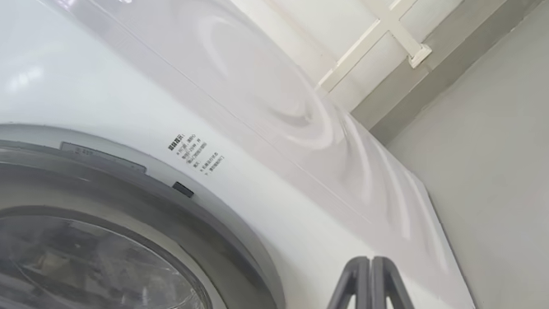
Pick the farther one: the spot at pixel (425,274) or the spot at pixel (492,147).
The spot at pixel (492,147).
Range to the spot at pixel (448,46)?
About 114.8 cm.
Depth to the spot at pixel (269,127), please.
About 50.3 cm.
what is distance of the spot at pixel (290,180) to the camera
About 44.2 cm.
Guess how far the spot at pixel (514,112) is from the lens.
About 82.5 cm.
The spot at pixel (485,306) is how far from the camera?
About 55.9 cm.
